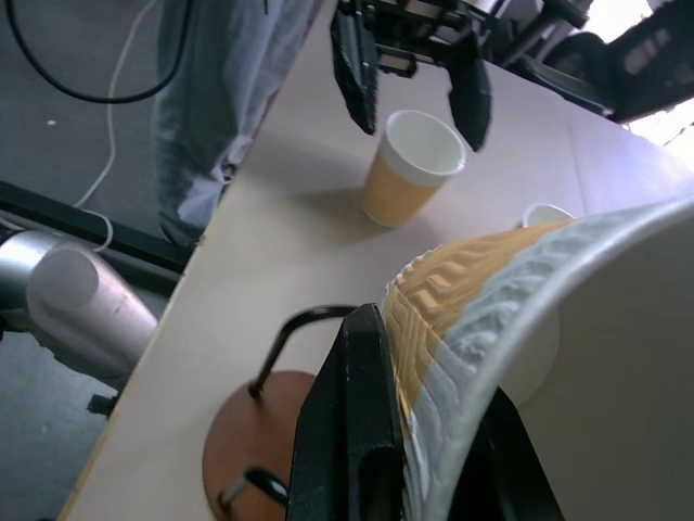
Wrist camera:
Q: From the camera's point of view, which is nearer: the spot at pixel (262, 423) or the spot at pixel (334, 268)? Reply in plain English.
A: Between the spot at pixel (262, 423) and the spot at pixel (334, 268), the one that comes first in depth is the spot at pixel (262, 423).
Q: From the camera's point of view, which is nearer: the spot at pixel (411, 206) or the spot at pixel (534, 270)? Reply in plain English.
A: Between the spot at pixel (411, 206) and the spot at pixel (534, 270), the one that comes first in depth is the spot at pixel (534, 270).
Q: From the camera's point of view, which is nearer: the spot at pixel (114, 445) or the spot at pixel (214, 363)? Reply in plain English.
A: Between the spot at pixel (114, 445) and the spot at pixel (214, 363), the one that comes first in depth is the spot at pixel (114, 445).
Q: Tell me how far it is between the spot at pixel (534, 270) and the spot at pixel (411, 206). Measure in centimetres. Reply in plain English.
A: The straight-line distance between the spot at pixel (534, 270) and the spot at pixel (411, 206) is 31.9 cm.
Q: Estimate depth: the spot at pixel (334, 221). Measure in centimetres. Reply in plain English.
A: In camera coordinates, the spot at pixel (334, 221) has a depth of 38.4 cm.
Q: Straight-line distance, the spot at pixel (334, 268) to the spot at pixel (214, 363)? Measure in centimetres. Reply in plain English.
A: A string stretched from the spot at pixel (334, 268) to the spot at pixel (214, 363) would measure 12.6 cm.
